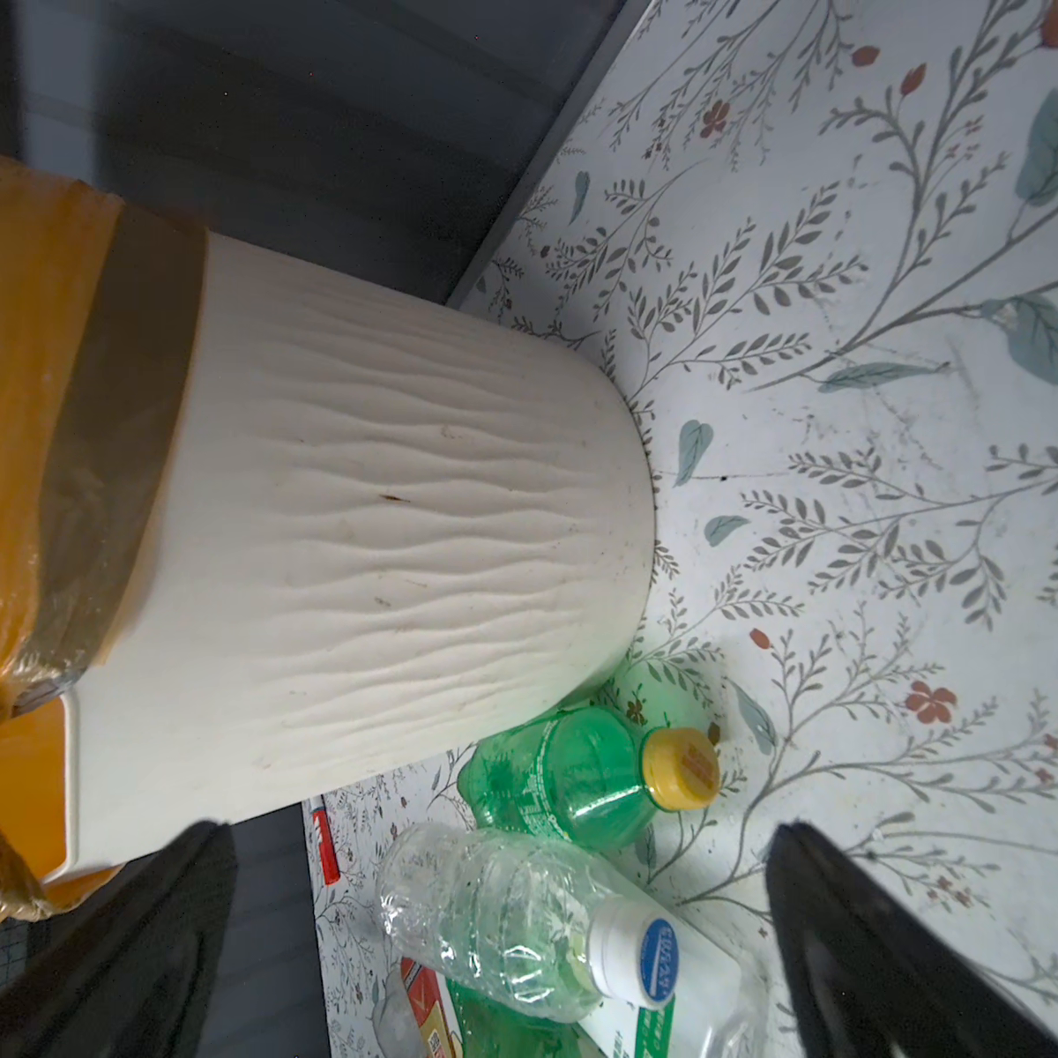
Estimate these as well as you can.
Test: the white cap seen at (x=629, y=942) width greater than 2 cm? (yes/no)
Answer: yes
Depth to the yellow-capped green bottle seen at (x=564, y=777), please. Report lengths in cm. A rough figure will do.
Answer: Estimated at 27 cm.
